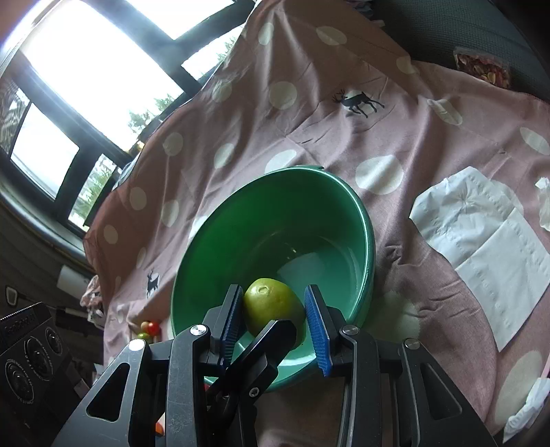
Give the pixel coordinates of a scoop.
The camera can't see the scoop from here.
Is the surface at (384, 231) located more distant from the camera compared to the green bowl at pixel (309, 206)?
No
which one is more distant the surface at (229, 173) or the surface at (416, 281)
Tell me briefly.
Looks like the surface at (229, 173).
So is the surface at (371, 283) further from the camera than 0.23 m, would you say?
No
